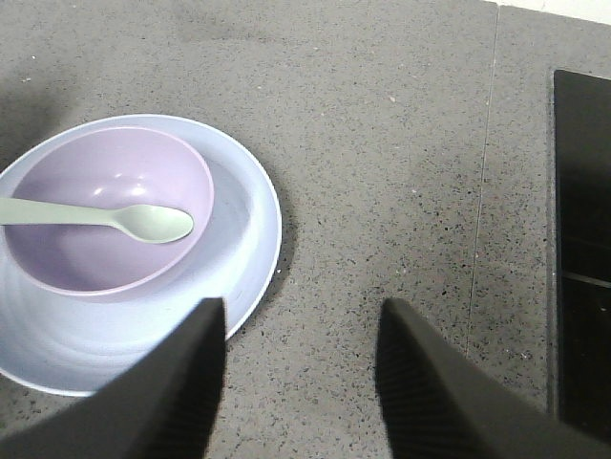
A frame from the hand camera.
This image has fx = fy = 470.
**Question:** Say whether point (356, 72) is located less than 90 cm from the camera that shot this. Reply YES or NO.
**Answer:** YES.

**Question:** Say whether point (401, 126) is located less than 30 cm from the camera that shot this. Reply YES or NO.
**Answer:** NO.

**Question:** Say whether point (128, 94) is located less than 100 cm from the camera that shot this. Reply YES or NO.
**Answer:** YES.

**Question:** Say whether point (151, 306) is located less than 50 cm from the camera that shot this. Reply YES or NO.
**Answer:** YES.

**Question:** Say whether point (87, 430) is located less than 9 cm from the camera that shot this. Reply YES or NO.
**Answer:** YES.

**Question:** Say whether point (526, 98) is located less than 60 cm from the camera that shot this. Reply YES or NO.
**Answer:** YES.

